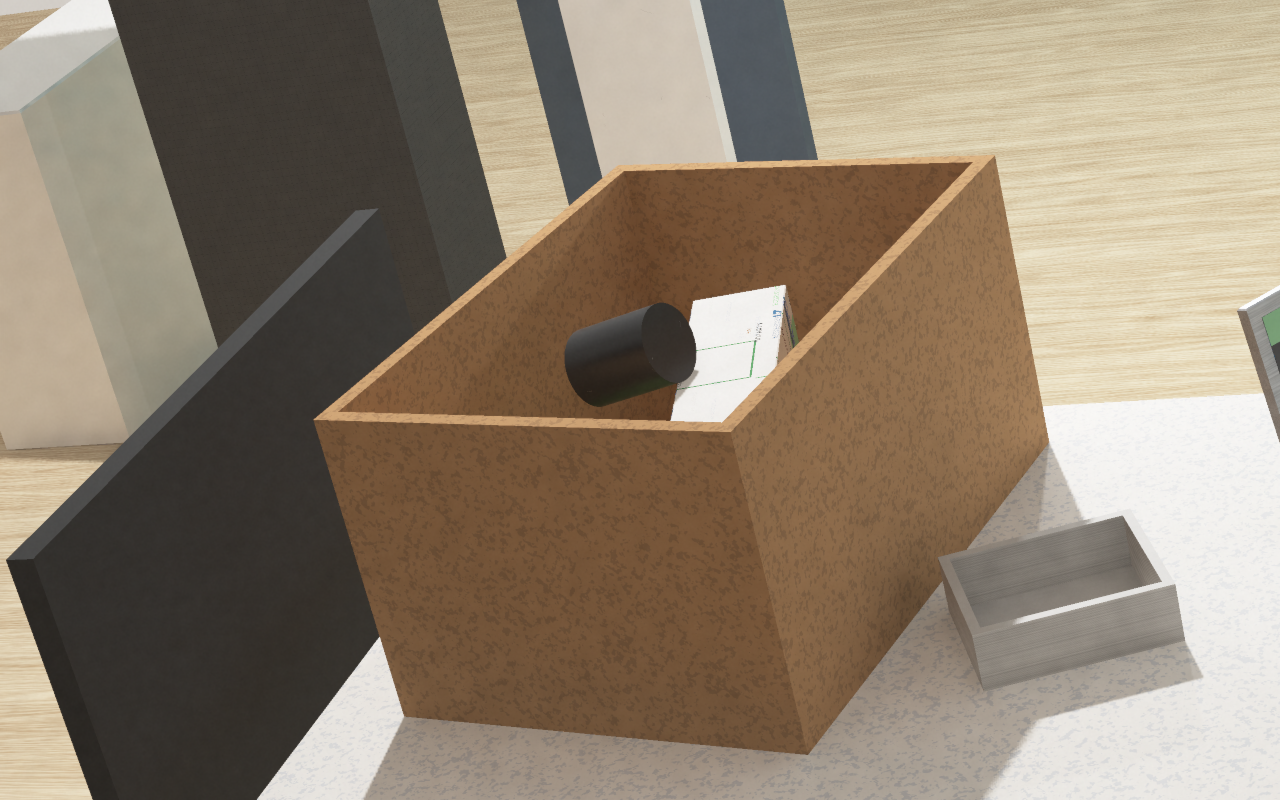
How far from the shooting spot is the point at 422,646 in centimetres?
184.6

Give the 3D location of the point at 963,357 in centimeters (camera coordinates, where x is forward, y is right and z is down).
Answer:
(190.6, 21.5, -2.8)

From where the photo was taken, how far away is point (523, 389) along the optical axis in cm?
197.8

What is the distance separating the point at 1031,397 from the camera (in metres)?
2.002

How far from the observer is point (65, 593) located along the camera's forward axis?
5.874 feet

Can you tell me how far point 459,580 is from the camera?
5.911ft

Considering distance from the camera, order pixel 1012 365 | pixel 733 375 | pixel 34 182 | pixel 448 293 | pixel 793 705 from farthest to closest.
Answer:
1. pixel 34 182
2. pixel 448 293
3. pixel 1012 365
4. pixel 733 375
5. pixel 793 705

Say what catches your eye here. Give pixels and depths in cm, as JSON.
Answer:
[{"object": "cylinder", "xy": [630, 355], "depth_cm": 183.0}]

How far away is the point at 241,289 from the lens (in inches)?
166.88

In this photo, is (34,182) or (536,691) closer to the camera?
(536,691)

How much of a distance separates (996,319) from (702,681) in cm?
36.8

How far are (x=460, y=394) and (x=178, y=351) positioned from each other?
288.9 centimetres

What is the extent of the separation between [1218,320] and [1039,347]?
0.837 feet

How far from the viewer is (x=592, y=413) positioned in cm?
205.4

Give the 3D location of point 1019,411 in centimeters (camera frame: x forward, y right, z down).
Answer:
(198.5, 26.2, 0.8)

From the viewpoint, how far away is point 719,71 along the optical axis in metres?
3.612

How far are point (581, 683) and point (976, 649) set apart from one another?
248 mm

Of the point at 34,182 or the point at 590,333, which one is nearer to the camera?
the point at 590,333
